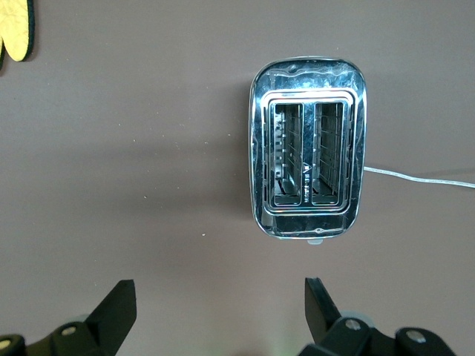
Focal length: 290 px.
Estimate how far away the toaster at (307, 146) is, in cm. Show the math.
True size ≈ 24.6 cm
Endpoints: (307, 57), (307, 239)
Size in pixels = 239 − 57 = 182 px
Distance from the camera = focal length × true size ÷ size in pixels = 290 × 24.6 ÷ 182 = 39.2 cm
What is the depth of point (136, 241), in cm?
62.2
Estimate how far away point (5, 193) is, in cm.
60.5
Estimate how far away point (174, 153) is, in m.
0.576
